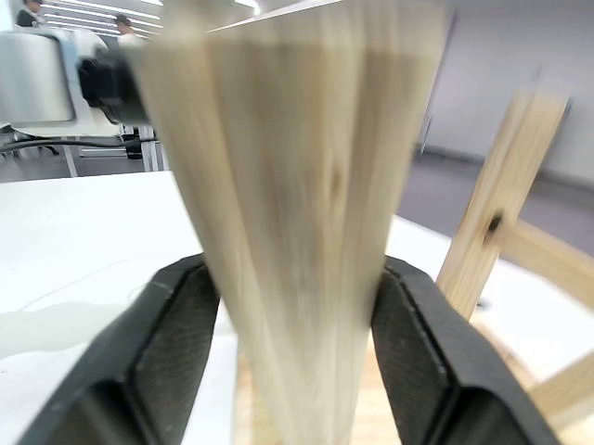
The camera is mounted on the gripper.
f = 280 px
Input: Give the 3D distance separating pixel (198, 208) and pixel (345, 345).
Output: 0.059 metres
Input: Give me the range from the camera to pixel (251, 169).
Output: 0.060 metres
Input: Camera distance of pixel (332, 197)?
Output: 0.063 metres
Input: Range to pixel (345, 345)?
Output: 0.086 metres
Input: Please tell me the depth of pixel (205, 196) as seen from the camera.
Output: 0.062 metres
